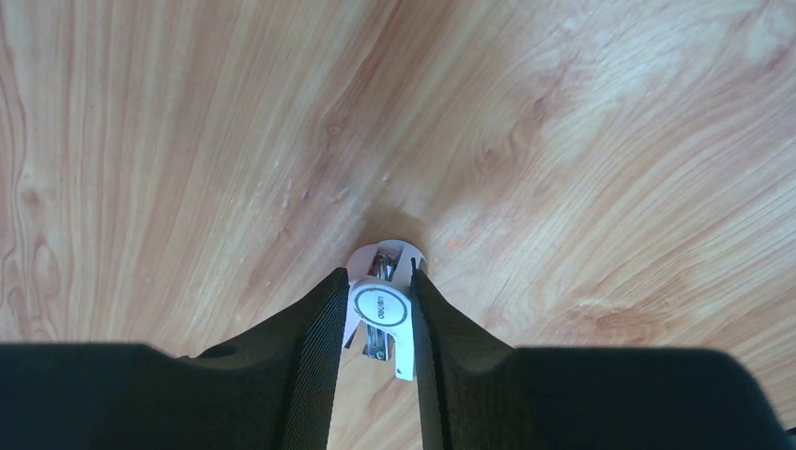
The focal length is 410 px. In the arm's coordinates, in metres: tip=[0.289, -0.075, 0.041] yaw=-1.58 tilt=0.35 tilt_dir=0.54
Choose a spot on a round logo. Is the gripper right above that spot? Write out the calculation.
Round logo: pixel (379, 305)
Going straight down, the gripper lands at: (378, 275)
Error right in the picture ≈ 0.003 m
Error up in the picture ≈ -0.004 m
Picture right, in the arm's axes = (cos(yaw), sin(yaw)) = (cos(-1.58), sin(-1.58)) = (-0.009, -1.000)
Picture up, in the arm's axes = (-sin(yaw), cos(yaw)) = (1.000, -0.009)
Move = error right × picture right + error up × picture up = 0.003 × (-0.009, -1.000) + (-0.004) × (1.000, -0.009) = (-0.004, -0.003) m
New position = tip + move = (0.289, -0.075) + (-0.004, -0.003) = (0.285, -0.078) m
Length of the move = √((-0.004)² + (-0.003)²) = 0.005 m
Lined up (within 0.02 m)? 0.005 < 0.02, so yes
